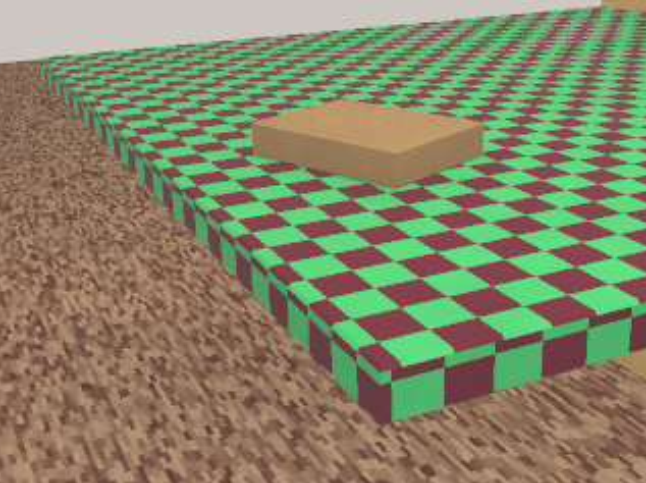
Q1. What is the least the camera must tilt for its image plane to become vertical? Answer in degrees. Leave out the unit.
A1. 21

